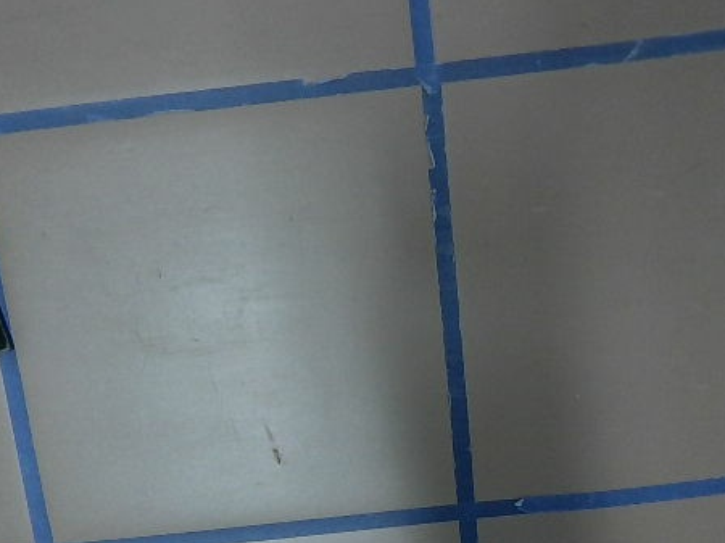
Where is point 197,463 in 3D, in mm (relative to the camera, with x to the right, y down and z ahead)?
(-93, 108, 414)

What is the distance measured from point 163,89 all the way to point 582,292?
0.799 ft

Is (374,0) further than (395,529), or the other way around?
(395,529)

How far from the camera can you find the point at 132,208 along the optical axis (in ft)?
1.292

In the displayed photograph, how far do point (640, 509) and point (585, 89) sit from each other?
0.235 m

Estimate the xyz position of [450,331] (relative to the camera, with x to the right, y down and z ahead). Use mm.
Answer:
(48, 32, 405)

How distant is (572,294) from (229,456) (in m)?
0.209

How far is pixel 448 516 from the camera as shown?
420mm

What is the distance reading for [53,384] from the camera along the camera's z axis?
0.407 metres

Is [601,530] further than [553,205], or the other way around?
[601,530]

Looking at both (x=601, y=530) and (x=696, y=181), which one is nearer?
(x=696, y=181)

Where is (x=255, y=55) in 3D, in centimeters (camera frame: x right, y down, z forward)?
(-5.4, -10.9, 38.4)

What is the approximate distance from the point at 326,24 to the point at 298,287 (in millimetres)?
135

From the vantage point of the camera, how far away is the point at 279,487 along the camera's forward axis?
41.7 centimetres

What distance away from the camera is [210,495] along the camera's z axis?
41.7 cm

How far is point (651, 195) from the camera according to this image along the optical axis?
39.5 cm

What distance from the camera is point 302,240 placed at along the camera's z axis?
0.397 metres

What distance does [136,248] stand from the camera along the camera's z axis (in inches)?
15.62

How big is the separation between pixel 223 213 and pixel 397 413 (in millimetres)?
144

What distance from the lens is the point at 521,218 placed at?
396 mm

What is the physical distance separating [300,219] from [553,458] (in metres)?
0.193
